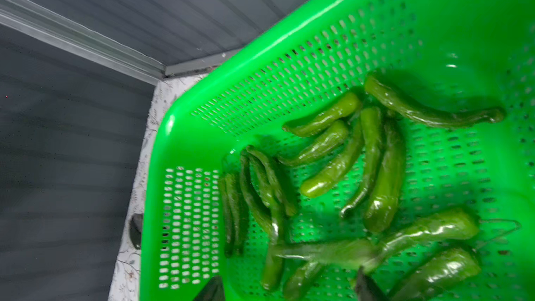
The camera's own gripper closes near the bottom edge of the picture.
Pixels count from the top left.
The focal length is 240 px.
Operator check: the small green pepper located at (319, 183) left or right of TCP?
Right.
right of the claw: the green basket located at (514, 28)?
Yep.
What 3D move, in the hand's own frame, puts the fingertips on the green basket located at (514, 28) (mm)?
Move the gripper 131 mm right, 87 mm up and 96 mm forward.
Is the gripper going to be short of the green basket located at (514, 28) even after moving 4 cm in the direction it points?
Yep.
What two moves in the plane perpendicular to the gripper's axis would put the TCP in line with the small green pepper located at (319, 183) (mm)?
Move 23 mm right and 36 mm down.
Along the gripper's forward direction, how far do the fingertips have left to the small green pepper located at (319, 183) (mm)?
127 mm ahead.
